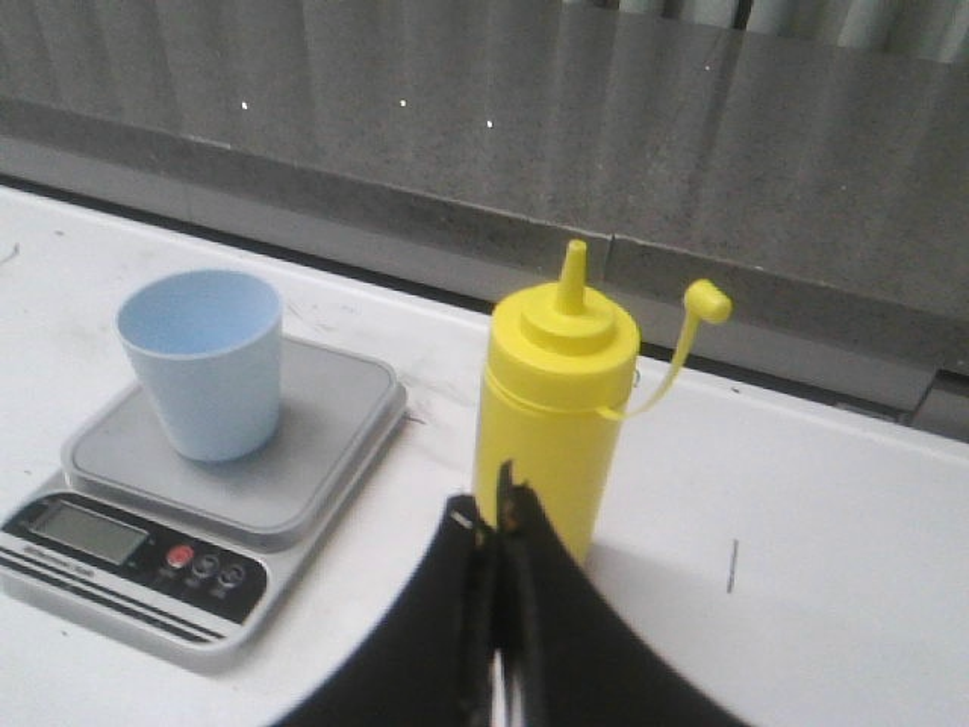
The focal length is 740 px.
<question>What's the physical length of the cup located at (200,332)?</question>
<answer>The maximum extent of the cup located at (200,332) is roughly 10 centimetres.</answer>
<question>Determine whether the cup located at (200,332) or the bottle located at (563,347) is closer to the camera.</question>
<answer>Of the cup located at (200,332) and the bottle located at (563,347), the lower depth value goes to the bottle.</answer>
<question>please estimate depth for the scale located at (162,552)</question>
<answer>Measured from the camera, the scale located at (162,552) is 37 centimetres away.</answer>
